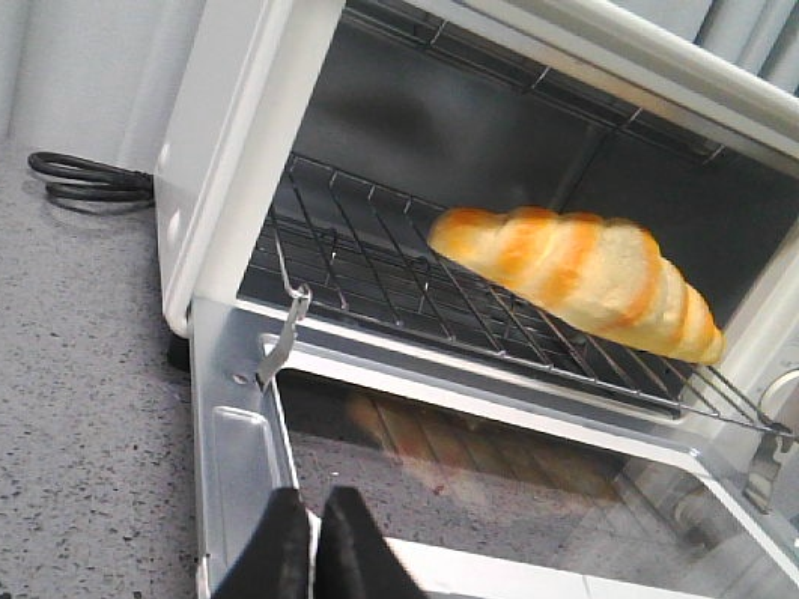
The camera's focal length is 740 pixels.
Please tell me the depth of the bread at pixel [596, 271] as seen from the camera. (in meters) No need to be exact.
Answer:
The bread at pixel [596, 271] sits about 0.33 m away.
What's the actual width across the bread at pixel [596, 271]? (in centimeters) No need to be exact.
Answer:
Looks like 5 cm.
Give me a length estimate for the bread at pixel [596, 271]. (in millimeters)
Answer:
close to 136 mm
